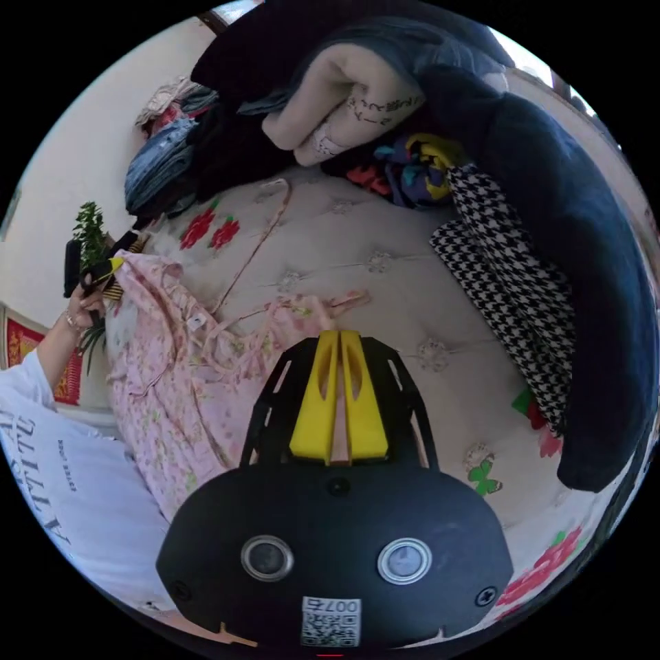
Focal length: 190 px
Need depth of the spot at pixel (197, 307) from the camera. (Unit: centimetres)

27.9cm

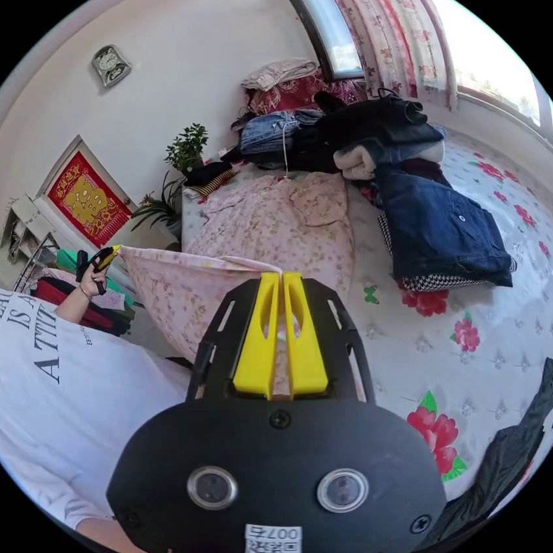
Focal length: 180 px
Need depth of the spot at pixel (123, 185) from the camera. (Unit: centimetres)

138.9cm

